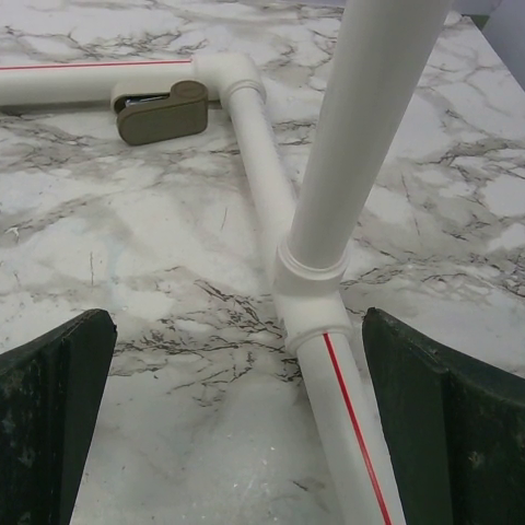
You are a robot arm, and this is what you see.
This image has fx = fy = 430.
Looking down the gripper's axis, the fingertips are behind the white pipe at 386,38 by 3.0 cm.
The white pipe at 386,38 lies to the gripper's right.
